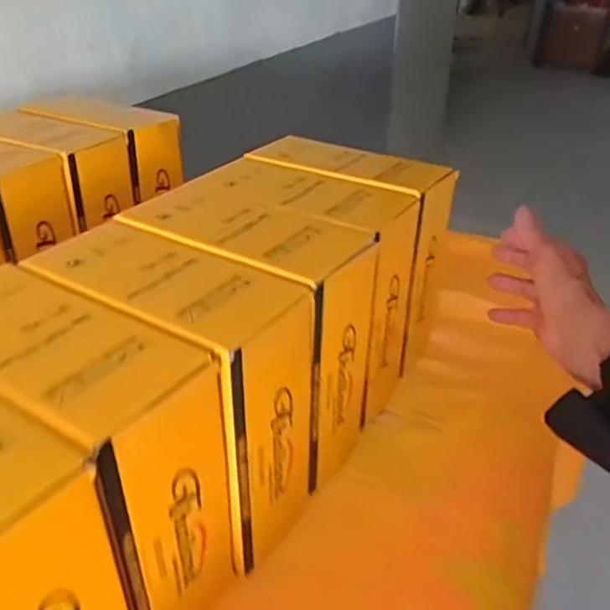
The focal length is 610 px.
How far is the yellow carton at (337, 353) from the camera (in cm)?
48.0
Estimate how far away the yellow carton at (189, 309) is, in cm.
42.8
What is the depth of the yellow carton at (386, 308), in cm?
54.7
